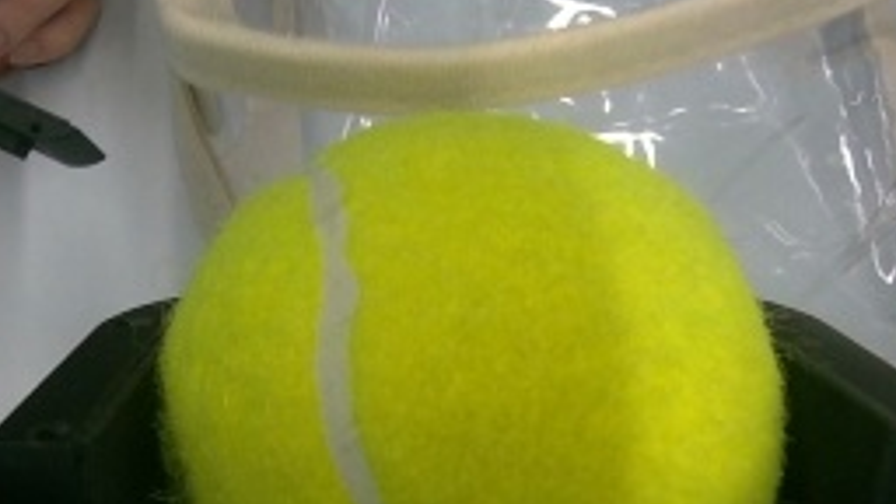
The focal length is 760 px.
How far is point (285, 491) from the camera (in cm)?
7.0
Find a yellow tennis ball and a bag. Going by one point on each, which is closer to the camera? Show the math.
Yellow tennis ball: pixel (474, 372), depth ≈ 6.8 cm
Bag: pixel (880, 92), depth ≈ 30.2 cm
Comparison: 6.8 < 30.2
Answer: yellow tennis ball
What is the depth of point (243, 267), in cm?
7.9
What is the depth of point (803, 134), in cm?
30.3
